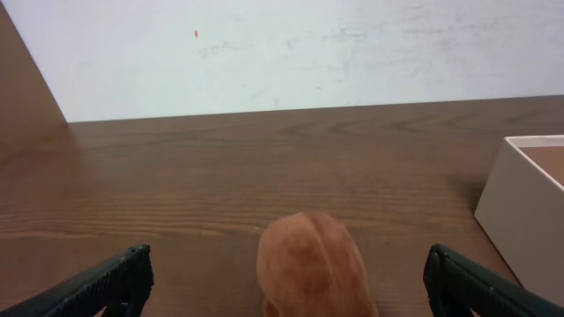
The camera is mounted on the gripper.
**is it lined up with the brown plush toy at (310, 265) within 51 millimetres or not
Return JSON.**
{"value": false}

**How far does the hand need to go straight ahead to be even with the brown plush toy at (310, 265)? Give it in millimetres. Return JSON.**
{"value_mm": 73}

